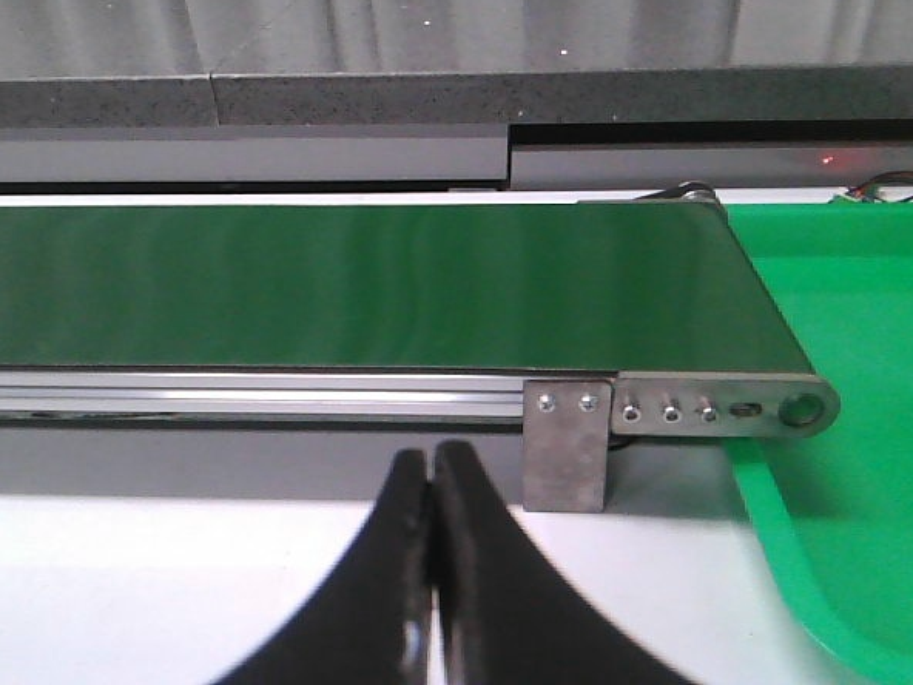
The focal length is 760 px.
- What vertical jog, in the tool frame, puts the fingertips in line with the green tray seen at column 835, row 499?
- 11.9 cm down
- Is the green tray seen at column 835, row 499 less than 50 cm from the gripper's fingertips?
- yep
